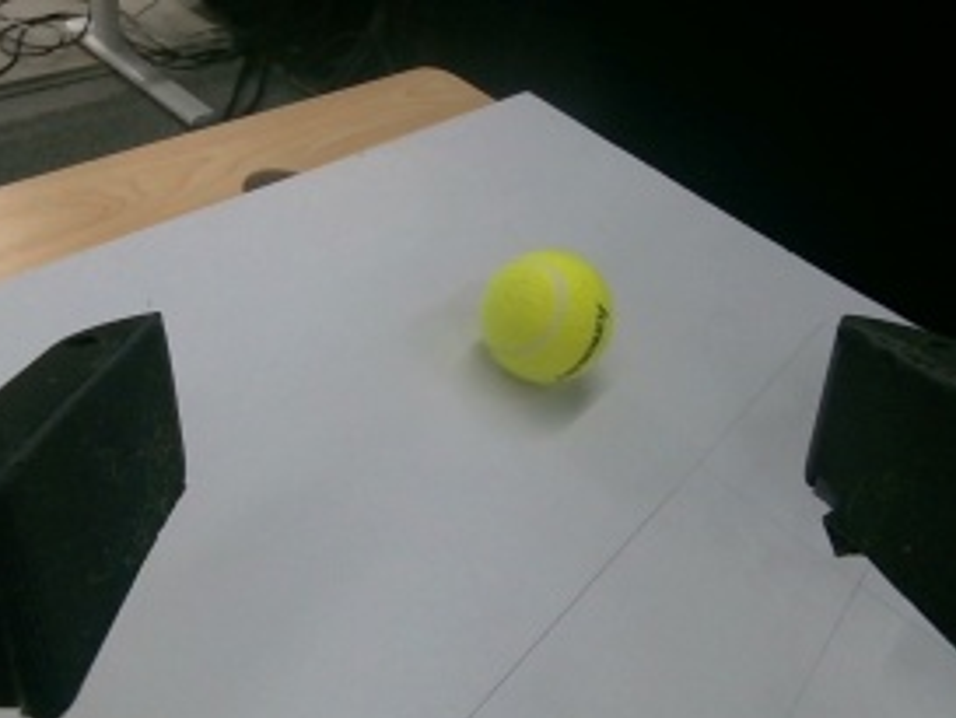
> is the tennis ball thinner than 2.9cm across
No
